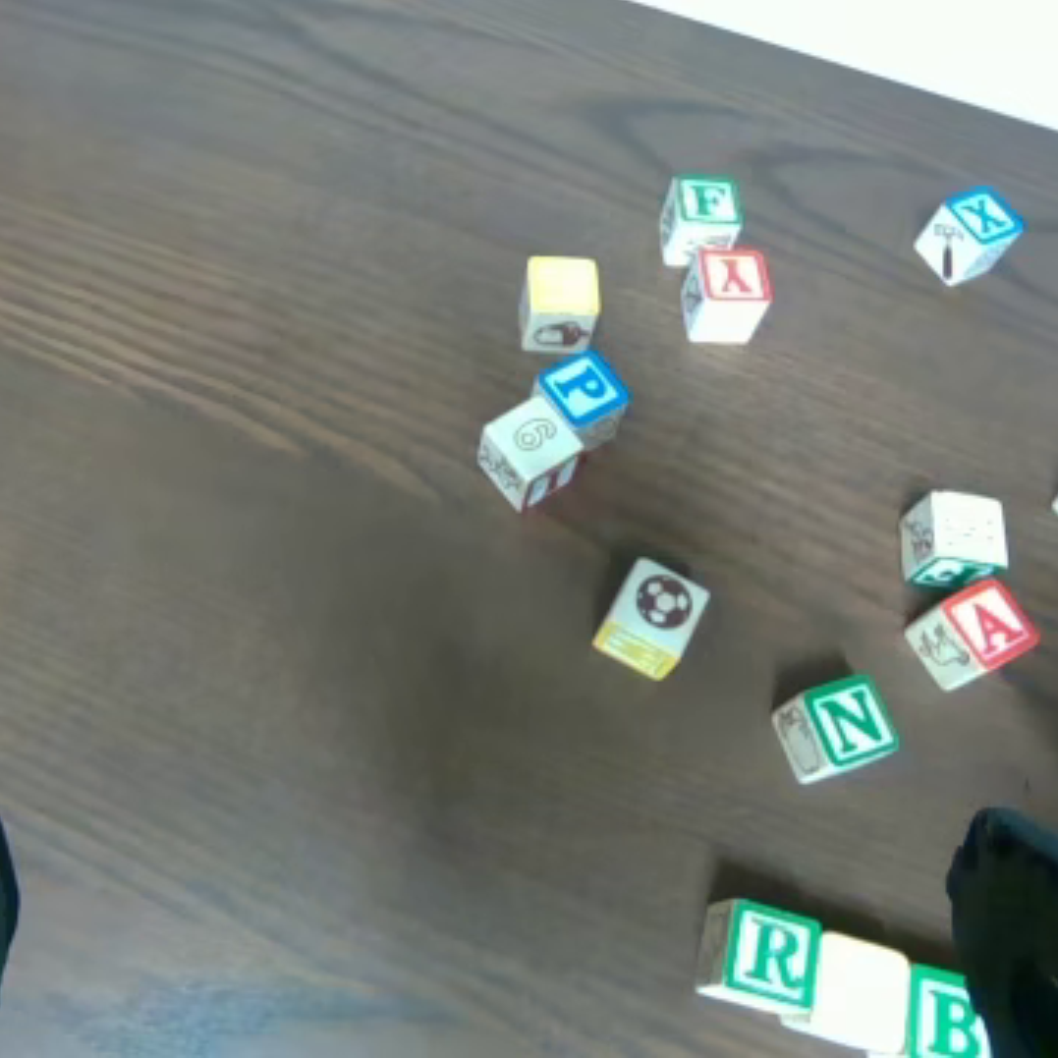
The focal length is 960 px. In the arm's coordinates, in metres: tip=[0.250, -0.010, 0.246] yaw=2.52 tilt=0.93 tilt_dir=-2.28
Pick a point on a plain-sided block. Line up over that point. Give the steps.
Plain-sided block: pixel (950, 526)
Where the gripper would land: (384, 967)
Error right in the image ≈ 0.217 m
Error up in the image ≈ 0.162 m
Image right, in the arm's axes = (cos(yaw), sin(yaw)) = (cos(2.52), sin(2.52)) = (-0.813, 0.582)
Image up, in the arm's axes = (-sin(yaw), cos(yaw)) = (-0.582, -0.813)
Move = error right × image right + error up × image up = 0.217 × (-0.813, 0.582) + 0.162 × (-0.582, -0.813) = (-0.271, -0.005) m
Goal = tip + move = (0.250, -0.010) + (-0.271, -0.005) = (-0.021, -0.015) m
Length of the move = √((-0.271)² + (-0.005)²) = 0.271 m
Already lined up (within 0.02 m)? 0.271 ≥ 0.02, so no
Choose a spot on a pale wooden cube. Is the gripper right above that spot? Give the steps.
Pale wooden cube: pixel (661, 602)
Where the gripper would land: (384, 967)
Error right in the image ≈ 0.096 m
Error up in the image ≈ 0.124 m
Image right, in the arm's axes = (cos(yaw), sin(yaw)) = (cos(2.52), sin(2.52)) = (-0.813, 0.582)
Image up, in the arm's axes = (-sin(yaw), cos(yaw)) = (-0.582, -0.813)
Move = error right × image right + error up × image up = 0.096 × (-0.813, 0.582) + 0.124 × (-0.582, -0.813) = (-0.150, -0.045) m
Goal = tip + move = (0.250, -0.010) + (-0.150, -0.045) = (0.100, -0.055) m
Length of the move = √((-0.150)² + (-0.045)²) = 0.157 m
Lined up (within 0.02 m)? 0.157 ≥ 0.02, so no
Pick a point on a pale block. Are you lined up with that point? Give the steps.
Pale block: pixel (699, 219)
Where the gripper would land: (384, 967)
Error right in the image ≈ 0.129 m
Error up in the image ≈ 0.315 m
Image right, in the arm's axes = (cos(yaw), sin(yaw)) = (cos(2.52), sin(2.52)) = (-0.813, 0.582)
Image up, in the arm's axes = (-sin(yaw), cos(yaw)) = (-0.582, -0.813)
Move = error right × image right + error up × image up = 0.129 × (-0.813, 0.582) + 0.315 × (-0.582, -0.813) = (-0.288, -0.181) m
Goal = tip + move = (0.250, -0.010) + (-0.288, -0.181) = (-0.038, -0.191) m
Length of the move = √((-0.288)² + (-0.181)²) = 0.340 m
Lined up (within 0.02 m)? 0.340 ≥ 0.02, so no
